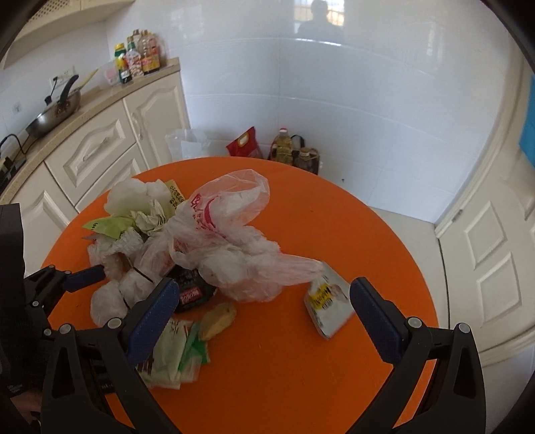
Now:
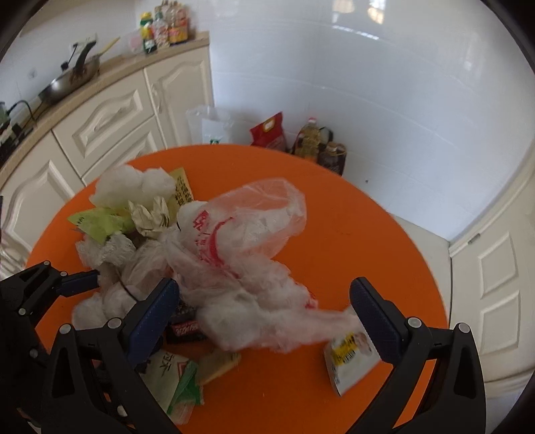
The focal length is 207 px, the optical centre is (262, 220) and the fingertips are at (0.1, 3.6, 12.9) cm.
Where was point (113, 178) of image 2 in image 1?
[125, 187]
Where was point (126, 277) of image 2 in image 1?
[137, 263]
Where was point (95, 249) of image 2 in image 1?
[107, 246]
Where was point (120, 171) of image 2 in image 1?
[130, 182]
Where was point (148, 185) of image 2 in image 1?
[153, 191]
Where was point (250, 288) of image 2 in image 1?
[235, 243]
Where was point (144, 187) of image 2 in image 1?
[150, 192]
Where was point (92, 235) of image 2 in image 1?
[107, 233]
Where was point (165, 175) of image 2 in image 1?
[163, 184]
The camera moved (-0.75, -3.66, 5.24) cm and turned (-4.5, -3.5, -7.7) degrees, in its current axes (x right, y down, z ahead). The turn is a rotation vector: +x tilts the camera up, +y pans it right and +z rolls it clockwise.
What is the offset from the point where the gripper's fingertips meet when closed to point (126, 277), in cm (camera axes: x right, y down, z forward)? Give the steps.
In image 1: (137, 263)
Lens distortion: too large to triangulate
Depth ≈ 14.5 cm
Right of the camera ≈ -11.7 cm
Down from the camera ≈ 4.9 cm
Offset = (right, down, depth) − fingertips = (-11.7, 4.9, 14.5) − (0.1, 3.6, 12.9) = (-11.8, 1.3, 1.6) cm
Is that point where the fingertips would close? no
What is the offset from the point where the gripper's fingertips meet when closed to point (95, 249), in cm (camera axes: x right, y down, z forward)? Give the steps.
In image 1: (107, 246)
Lens distortion: too large to triangulate
Depth ≈ 14.3 cm
Right of the camera ≈ -15.3 cm
Down from the camera ≈ 2.7 cm
Offset = (right, down, depth) − fingertips = (-15.3, 2.7, 14.3) − (0.1, 3.6, 12.9) = (-15.4, -0.9, 1.4) cm
Is that point where the fingertips would close? no
